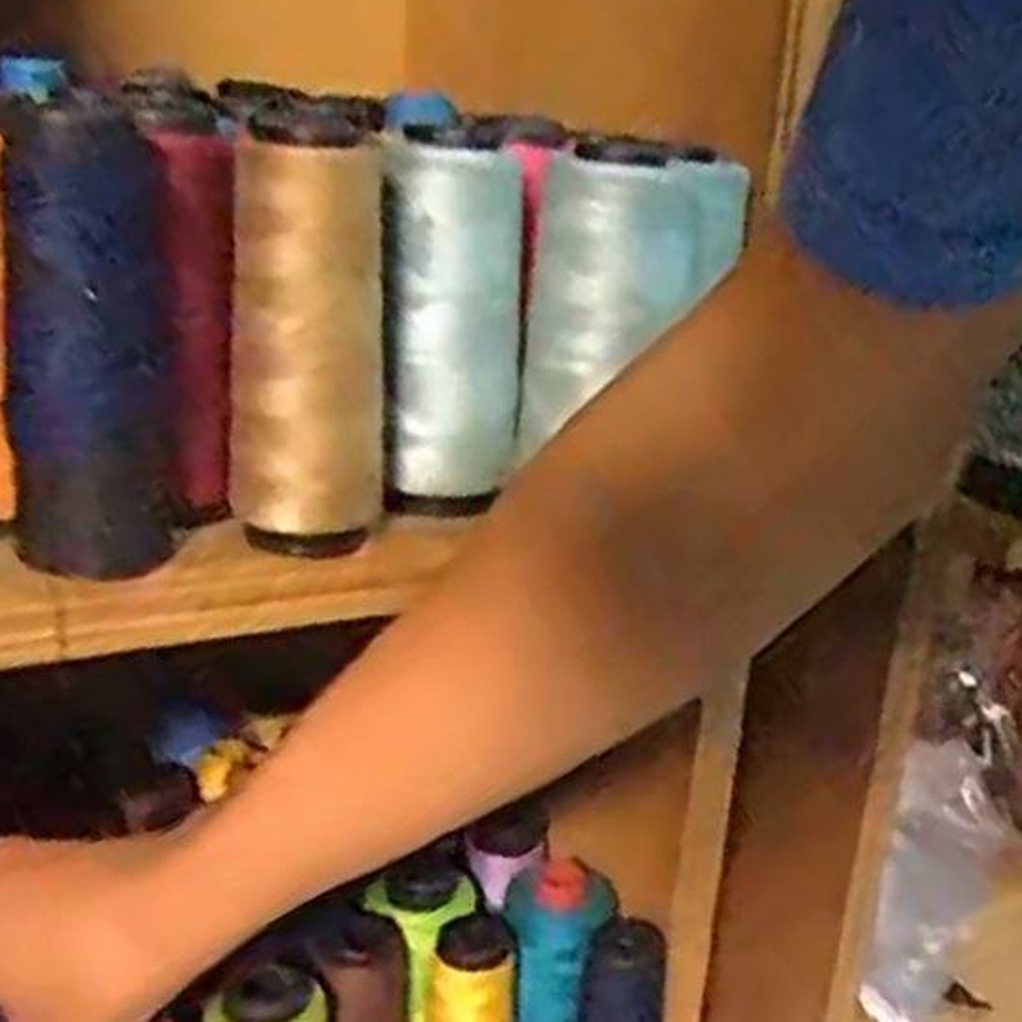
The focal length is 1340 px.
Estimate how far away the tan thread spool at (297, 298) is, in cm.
36.9
